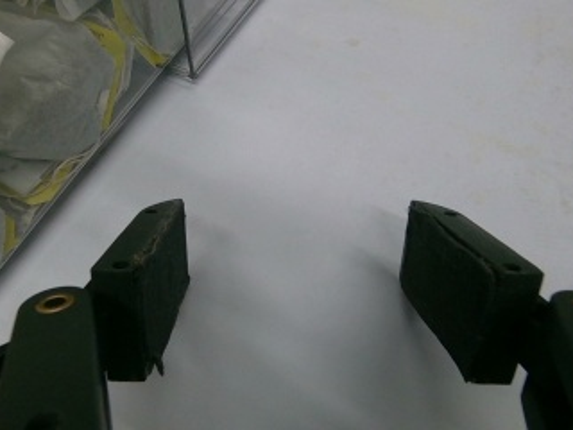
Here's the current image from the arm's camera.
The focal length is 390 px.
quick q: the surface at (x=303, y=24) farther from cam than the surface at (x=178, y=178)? Yep
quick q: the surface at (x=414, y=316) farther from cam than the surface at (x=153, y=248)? Yep
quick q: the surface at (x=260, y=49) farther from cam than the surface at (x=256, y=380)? Yep
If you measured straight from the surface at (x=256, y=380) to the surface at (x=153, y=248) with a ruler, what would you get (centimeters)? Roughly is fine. Somewhere around 5 centimetres.
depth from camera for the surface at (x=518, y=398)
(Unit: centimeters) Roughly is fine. About 9 centimetres from the camera.
